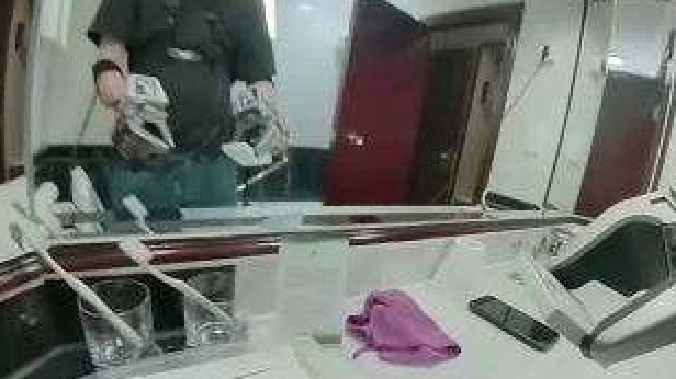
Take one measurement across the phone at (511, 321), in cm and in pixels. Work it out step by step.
Physical size ≈ 16.9 cm
Opposite edges: (473, 300), (554, 345)
Size in pixels = sqrt((554 - 473)^2 + (345 - 300)^2) = 93 px
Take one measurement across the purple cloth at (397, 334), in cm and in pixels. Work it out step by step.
Physical size ≈ 13.5 cm
Opposite edges: (363, 302), (429, 364)
Size in pixels = sqrt((429 - 363)^2 + (364 - 302)^2) = 91 px
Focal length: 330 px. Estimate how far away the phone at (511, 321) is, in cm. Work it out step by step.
Distance from the camera = focal length * physical size / size in pixels = 330 * 16.9 / 93 = 60.0 cm
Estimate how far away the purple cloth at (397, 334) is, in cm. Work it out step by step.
Distance from the camera = focal length * physical size / size in pixels = 330 * 13.5 / 91 = 49.0 cm
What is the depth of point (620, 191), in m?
1.26
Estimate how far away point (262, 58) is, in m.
0.86
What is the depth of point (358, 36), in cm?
167.9
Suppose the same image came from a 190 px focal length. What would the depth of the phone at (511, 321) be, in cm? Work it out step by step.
Distance from the camera = focal length * physical size / size in pixels = 190 * 16.9 / 93 = 34.5 cm
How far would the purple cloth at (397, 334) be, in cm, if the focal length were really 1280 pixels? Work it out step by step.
Distance from the camera = focal length * physical size / size in pixels = 1280 * 13.5 / 91 = 189.9 cm
